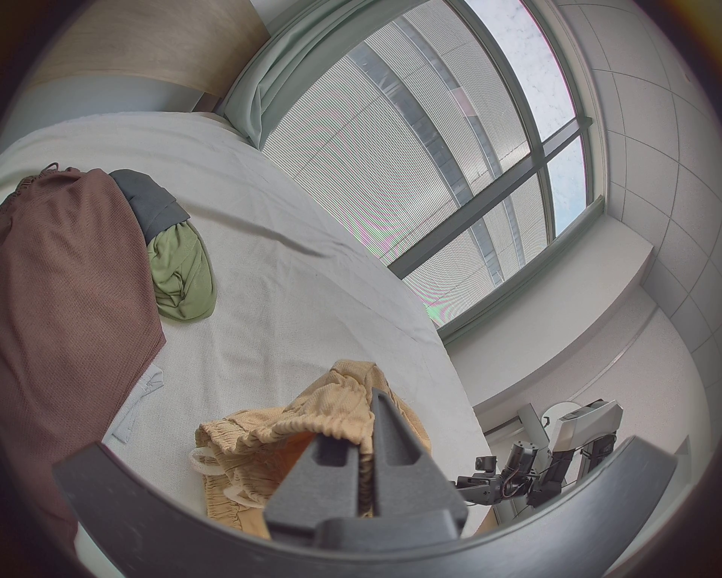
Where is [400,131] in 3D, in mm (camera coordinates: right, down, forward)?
(235, -923, 928)

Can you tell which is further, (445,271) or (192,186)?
(445,271)

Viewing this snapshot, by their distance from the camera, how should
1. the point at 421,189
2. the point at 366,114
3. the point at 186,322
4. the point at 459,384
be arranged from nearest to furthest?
the point at 186,322, the point at 366,114, the point at 459,384, the point at 421,189

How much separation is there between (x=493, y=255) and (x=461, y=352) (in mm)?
1038

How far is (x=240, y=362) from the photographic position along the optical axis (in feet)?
0.730

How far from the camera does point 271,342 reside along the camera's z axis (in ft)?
0.924

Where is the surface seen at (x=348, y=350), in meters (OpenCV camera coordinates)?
(-0.027, 0.136, 0.420)

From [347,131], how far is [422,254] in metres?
0.976

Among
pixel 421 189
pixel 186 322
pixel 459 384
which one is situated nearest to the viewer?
pixel 186 322

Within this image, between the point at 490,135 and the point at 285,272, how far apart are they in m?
1.615

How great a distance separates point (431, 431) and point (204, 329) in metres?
0.579

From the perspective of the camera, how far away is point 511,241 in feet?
4.853

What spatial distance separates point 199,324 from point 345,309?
0.365 metres

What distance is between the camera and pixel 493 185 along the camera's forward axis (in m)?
1.217

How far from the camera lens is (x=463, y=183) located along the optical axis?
3.953ft

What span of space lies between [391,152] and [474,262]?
114.5cm

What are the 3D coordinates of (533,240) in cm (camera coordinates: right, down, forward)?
(174.0, -49.3, 151.1)

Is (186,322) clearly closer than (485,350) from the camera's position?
Yes

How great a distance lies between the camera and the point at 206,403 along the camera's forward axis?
0.513 ft

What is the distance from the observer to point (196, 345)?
18.7 centimetres

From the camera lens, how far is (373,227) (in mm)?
1323

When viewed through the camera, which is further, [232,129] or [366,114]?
[366,114]

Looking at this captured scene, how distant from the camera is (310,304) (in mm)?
420
